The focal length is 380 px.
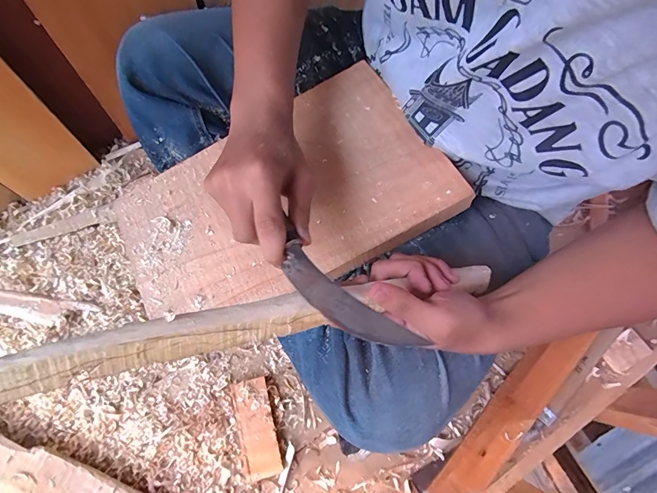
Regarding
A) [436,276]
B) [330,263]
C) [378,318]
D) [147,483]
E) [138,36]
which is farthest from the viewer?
[147,483]

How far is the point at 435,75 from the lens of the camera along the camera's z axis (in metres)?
0.30

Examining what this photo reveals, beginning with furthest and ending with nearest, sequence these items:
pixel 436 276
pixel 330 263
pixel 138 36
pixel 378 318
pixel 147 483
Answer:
pixel 147 483, pixel 138 36, pixel 330 263, pixel 436 276, pixel 378 318

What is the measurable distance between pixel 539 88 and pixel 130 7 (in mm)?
431

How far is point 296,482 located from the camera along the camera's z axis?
0.48 metres

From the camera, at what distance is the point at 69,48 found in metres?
0.41

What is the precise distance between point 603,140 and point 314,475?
1.545 feet

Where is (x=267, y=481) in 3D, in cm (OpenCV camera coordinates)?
(-8.1, 30.1, 47.8)

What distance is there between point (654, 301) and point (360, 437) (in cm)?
25.5

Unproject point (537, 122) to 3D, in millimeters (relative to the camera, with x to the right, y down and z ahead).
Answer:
(140, -84, 270)

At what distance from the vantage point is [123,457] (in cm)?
46.2

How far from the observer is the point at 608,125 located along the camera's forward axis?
236mm

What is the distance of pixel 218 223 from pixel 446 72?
0.24 m

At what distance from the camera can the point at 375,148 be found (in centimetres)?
38.4

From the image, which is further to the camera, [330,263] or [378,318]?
[330,263]

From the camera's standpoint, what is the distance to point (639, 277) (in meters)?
0.32

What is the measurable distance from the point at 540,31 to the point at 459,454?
455mm

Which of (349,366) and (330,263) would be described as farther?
(330,263)

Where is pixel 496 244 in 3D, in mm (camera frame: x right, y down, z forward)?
(164, -2, 390)

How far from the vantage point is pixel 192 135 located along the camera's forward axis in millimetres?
407

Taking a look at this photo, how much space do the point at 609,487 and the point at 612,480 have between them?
0.082 ft

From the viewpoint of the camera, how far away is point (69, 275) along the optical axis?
0.51 metres

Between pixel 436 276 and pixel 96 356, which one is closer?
pixel 96 356
